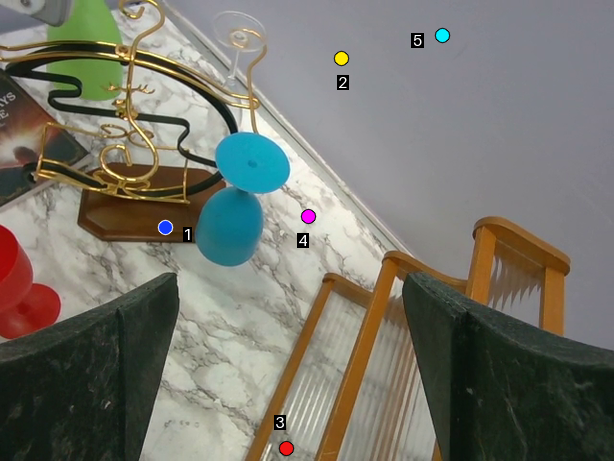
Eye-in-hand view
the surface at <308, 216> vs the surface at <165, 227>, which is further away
The surface at <308, 216>.
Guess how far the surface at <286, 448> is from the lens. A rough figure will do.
50 cm.
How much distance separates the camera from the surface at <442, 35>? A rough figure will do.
49 cm.
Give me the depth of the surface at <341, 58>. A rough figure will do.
62 cm.
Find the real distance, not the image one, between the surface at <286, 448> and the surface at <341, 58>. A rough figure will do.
59 cm.
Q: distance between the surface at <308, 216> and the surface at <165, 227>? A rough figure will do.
25 cm.
